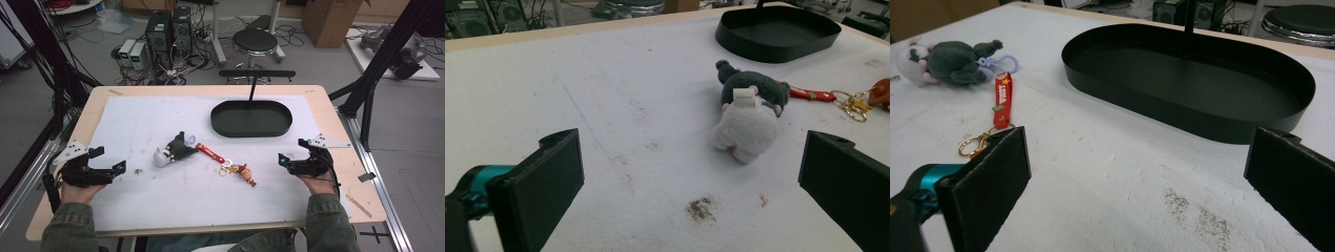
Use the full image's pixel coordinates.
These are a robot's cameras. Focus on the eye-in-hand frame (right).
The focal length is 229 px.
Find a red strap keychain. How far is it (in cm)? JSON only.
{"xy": [1003, 99], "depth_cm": 28.0}
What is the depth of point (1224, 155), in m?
0.200
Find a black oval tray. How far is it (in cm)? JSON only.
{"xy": [1152, 105], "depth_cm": 22.9}
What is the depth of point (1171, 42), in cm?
33.8
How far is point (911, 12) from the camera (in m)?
1.400
